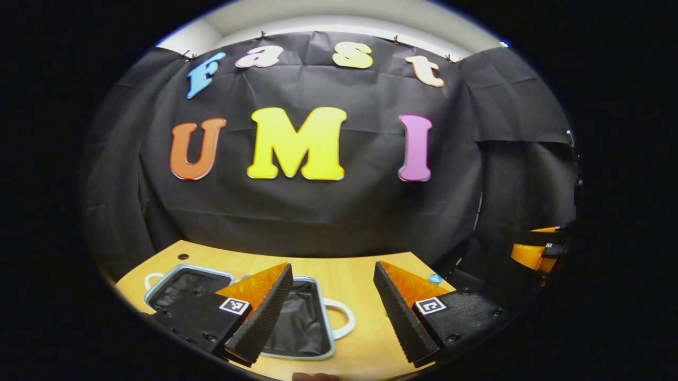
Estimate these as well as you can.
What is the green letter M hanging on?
The M is yellow; it's on a black cloth.
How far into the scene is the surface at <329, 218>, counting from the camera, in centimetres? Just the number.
57.1
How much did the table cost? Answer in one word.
Unknown
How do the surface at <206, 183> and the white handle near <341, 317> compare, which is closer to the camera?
white handle near <341, 317>
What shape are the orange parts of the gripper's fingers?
They look roughly triangular, tapering to a narrow end.
